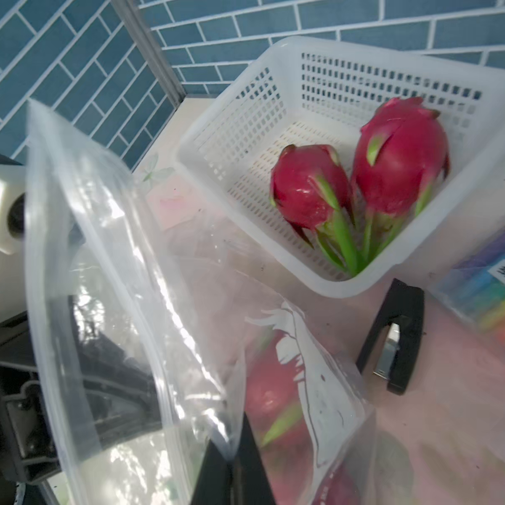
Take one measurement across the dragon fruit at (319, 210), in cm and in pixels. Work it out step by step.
Actual span: about 8.2 cm
Edges: (281, 214), (351, 207)
Apparent span = sqrt((351 - 281)^2 + (214 - 207)^2) = 70 px
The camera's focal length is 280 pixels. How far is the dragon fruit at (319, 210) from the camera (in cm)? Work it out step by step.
Distance from the camera = focal length * actual span / apparent span = 280 * 8.2 / 70 = 32.8 cm
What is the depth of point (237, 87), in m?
0.443
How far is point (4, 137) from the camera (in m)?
0.516
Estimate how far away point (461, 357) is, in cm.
27.5
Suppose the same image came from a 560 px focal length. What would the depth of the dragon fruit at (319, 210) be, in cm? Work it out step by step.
Distance from the camera = focal length * actual span / apparent span = 560 * 8.2 / 70 = 65.6 cm
